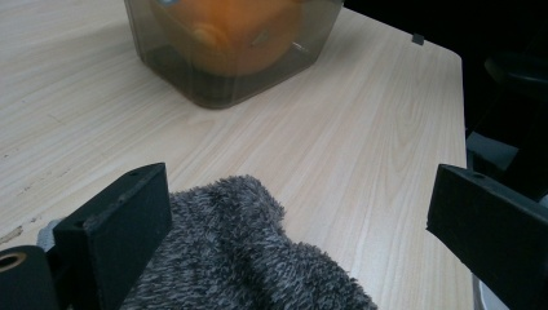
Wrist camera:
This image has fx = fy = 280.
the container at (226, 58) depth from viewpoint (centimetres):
23
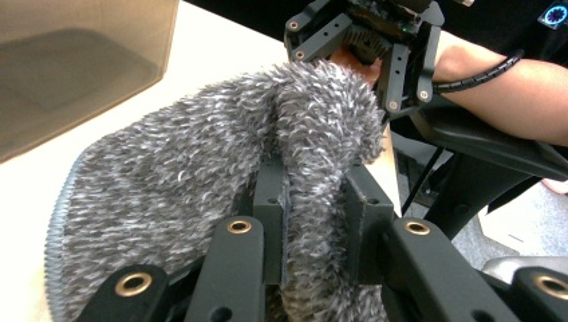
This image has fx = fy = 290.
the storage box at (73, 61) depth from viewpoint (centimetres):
19
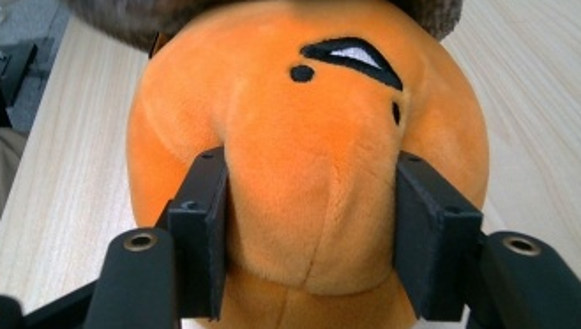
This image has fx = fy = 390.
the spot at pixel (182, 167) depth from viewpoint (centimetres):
9
